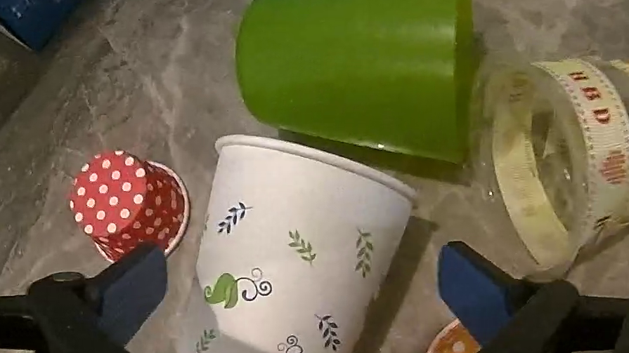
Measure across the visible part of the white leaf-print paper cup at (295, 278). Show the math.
Actual size ≈ 5.6 cm
Endpoints: (198, 259), (375, 294)
Apparent size = √((375 − 198)² + (294 − 259)²) = 180 px
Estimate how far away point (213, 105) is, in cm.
24.9
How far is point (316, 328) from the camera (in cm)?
14.5
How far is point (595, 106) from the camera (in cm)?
13.8
